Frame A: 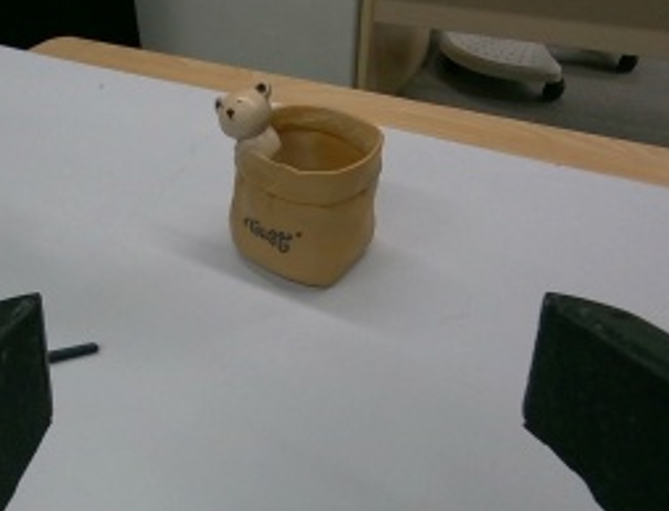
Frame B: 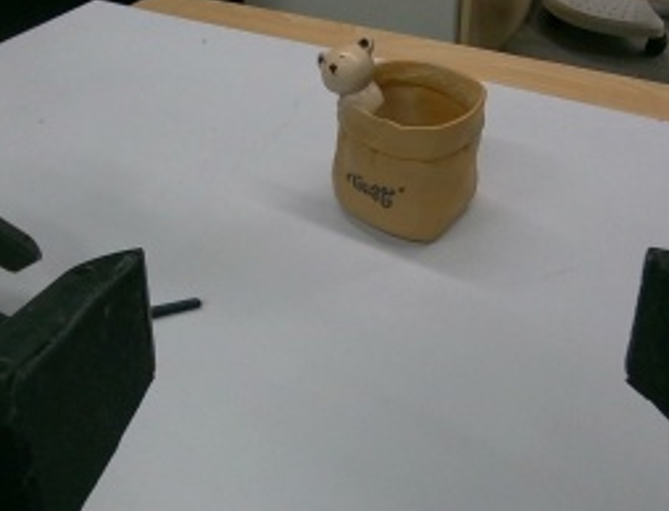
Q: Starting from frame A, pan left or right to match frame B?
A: Left
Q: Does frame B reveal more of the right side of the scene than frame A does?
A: No
